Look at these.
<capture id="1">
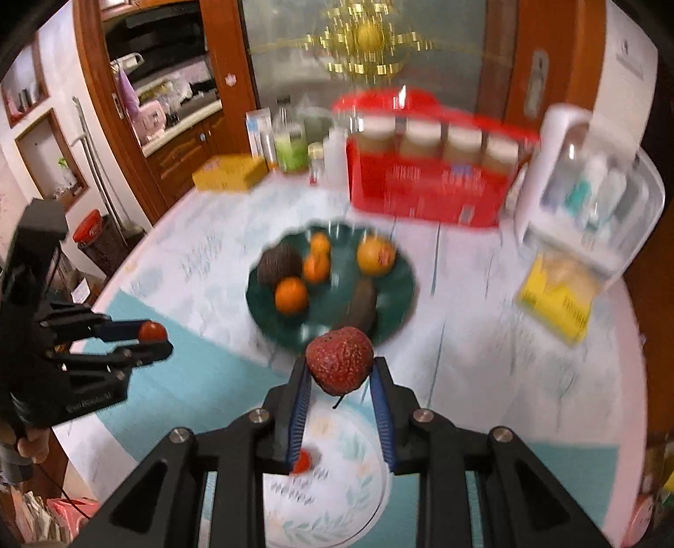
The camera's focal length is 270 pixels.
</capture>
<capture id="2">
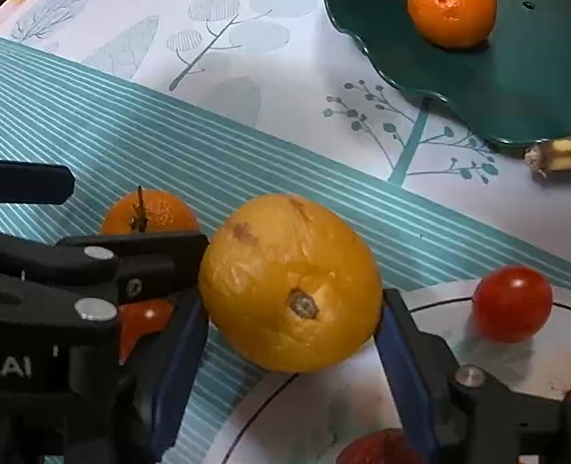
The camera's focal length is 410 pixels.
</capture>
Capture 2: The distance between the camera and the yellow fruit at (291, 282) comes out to 4 inches.
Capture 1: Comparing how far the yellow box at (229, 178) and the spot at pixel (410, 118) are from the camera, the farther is the yellow box at (229, 178).
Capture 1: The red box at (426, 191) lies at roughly 16 inches from the camera.
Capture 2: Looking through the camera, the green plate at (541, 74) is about 6 inches away.
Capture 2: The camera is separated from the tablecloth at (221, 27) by 9 inches.
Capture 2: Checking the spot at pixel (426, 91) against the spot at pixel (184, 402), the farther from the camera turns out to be the spot at pixel (426, 91).
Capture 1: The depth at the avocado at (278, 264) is 15 inches.
